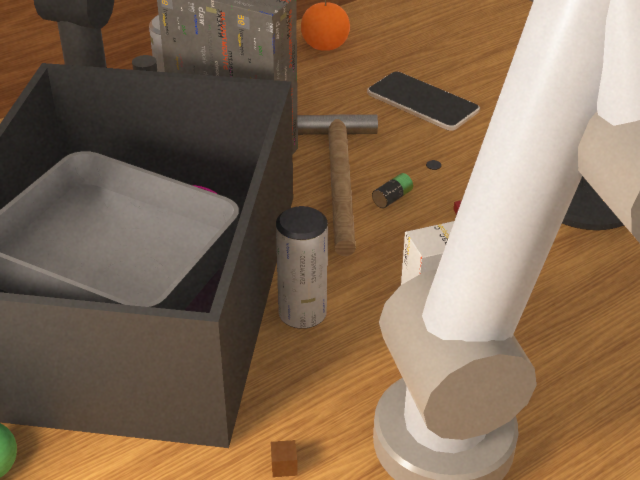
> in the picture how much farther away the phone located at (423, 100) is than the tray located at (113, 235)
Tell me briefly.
by 38.1 centimetres
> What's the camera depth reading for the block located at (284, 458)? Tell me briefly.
It's about 93.1 centimetres away.
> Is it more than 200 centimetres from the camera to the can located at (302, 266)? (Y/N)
N
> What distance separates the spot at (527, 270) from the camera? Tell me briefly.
Estimated at 79.5 centimetres.
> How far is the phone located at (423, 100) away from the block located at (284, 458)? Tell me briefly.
Close to 67.1 centimetres.
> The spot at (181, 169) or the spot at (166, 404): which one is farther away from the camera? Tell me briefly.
The spot at (181, 169) is further away.
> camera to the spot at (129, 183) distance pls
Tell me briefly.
Depth: 109.9 centimetres.
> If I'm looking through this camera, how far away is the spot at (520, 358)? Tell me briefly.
Roughly 83.4 centimetres from the viewpoint.
